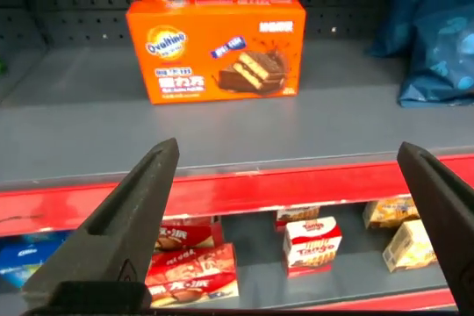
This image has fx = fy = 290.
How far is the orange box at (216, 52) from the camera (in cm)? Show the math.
True size ≈ 17.9 cm
Opposite edges: (136, 52), (301, 52)
Apparent size = 301 − 136 = 165 px
Distance from the camera = focal length × true size / apparent size = 290 × 17.9 / 165 = 31.5 cm
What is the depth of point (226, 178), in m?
0.270
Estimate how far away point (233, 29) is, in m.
0.307
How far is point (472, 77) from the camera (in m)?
0.334
